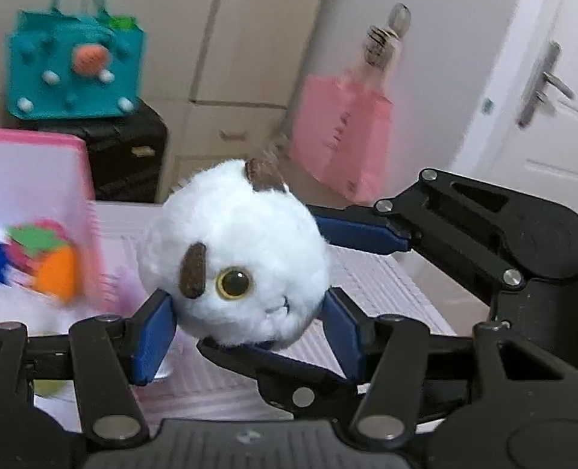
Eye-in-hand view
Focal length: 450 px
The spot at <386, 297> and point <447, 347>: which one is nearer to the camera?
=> point <447, 347>
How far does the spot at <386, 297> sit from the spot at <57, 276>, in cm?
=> 35.9
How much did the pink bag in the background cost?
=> I can't tell its price from the photo.
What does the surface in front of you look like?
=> It's a pale surface with lines running across it, like planks.
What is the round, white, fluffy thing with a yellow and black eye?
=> A plush toy
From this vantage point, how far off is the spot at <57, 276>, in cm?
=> 31.5
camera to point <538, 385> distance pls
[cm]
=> 7.1
